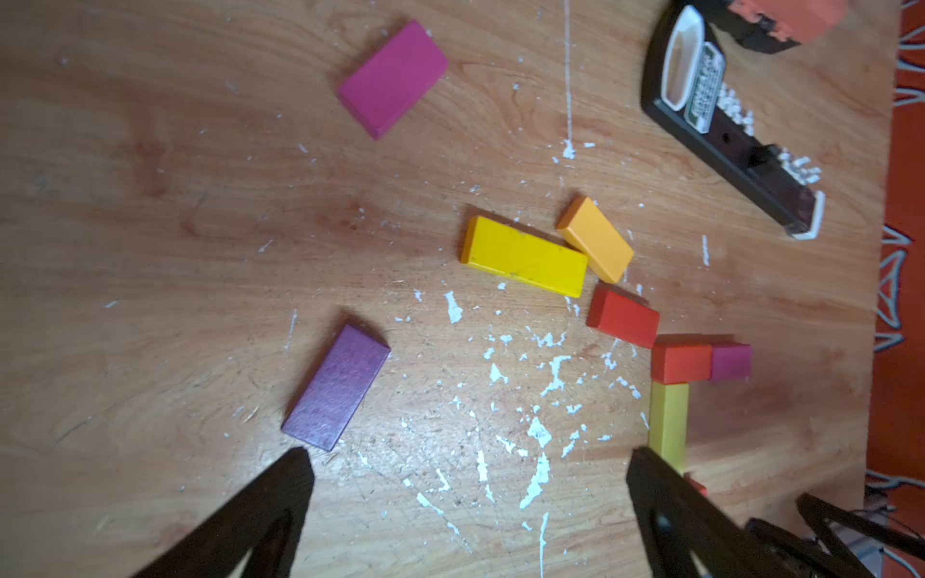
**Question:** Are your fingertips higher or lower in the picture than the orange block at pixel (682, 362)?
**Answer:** Lower

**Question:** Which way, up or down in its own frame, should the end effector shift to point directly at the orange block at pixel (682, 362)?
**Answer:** Down

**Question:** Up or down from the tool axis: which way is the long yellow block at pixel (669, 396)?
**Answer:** Down

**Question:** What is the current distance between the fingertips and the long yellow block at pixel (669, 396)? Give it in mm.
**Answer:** Roughly 246mm

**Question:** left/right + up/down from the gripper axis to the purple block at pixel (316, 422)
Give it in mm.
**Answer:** 78mm to the left / 49mm down

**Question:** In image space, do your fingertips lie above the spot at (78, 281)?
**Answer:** Nope

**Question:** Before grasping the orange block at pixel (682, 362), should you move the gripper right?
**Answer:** Yep

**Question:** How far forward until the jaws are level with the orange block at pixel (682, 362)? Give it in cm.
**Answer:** Roughly 15.2cm

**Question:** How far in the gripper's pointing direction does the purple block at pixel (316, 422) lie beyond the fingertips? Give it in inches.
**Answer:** Roughly 2.2in

